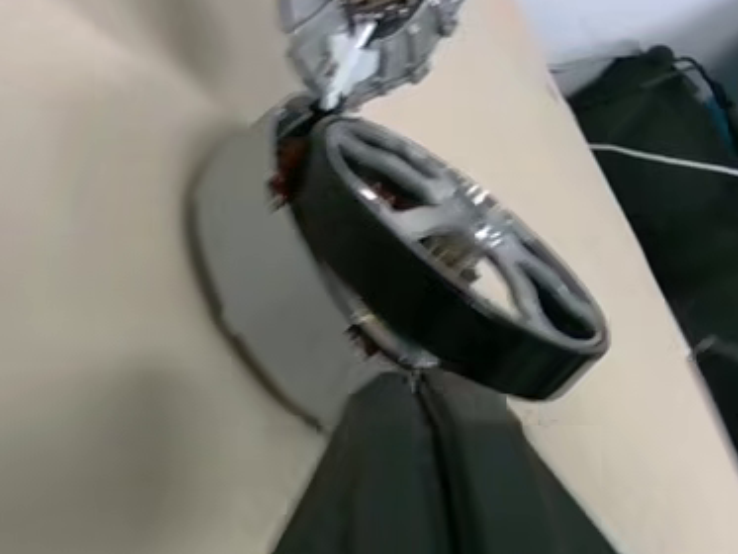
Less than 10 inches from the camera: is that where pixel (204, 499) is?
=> Yep.
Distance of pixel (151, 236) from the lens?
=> 6.7 inches.
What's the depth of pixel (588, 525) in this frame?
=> 2.7 inches.
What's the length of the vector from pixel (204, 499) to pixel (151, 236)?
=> 2.4 inches.
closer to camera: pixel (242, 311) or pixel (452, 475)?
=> Pixel (452, 475).
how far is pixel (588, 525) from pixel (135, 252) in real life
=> 4.7 inches.
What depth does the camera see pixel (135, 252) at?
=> 6.4 inches.
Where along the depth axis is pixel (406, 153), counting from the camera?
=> 8.2 inches.
